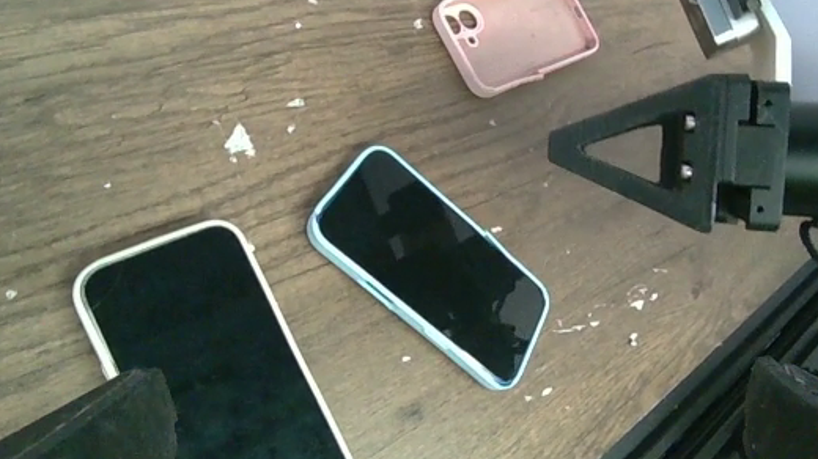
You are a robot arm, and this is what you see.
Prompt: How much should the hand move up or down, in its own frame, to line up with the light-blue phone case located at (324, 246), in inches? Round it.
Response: 4 down

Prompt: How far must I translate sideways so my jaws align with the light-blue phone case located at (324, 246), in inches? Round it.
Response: 3 to the left

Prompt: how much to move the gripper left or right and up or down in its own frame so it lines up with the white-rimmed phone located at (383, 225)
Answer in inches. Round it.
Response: 2 to the left, 4 down

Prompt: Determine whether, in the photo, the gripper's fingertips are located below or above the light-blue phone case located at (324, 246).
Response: below

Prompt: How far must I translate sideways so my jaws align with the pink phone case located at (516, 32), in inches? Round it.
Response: 2 to the right

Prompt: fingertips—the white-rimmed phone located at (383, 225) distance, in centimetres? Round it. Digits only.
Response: 25

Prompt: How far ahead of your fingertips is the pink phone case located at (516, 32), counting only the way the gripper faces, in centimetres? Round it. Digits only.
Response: 41

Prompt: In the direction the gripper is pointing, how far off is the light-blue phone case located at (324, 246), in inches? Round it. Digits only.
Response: 8

